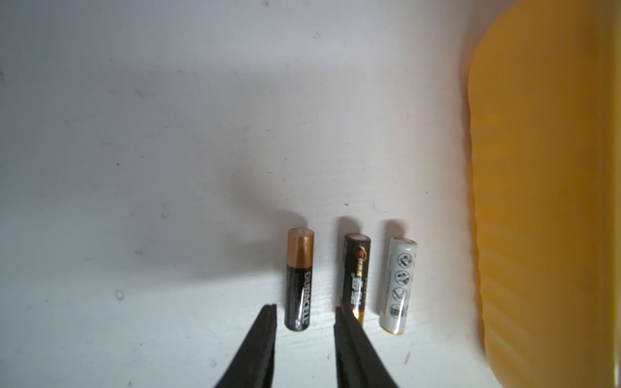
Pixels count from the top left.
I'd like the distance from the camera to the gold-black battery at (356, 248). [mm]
The gold-black battery at (356, 248) sits about 113 mm away.
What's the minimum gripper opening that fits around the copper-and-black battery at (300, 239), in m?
About 0.013 m, judging by the image.
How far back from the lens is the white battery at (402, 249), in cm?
Its depth is about 11.6 cm.
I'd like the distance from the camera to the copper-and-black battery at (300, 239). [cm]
Looks like 10.9 cm.
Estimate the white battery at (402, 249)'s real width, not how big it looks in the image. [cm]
I'd estimate 1.3 cm.
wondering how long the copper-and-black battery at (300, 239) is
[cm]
About 5.1 cm, I think.
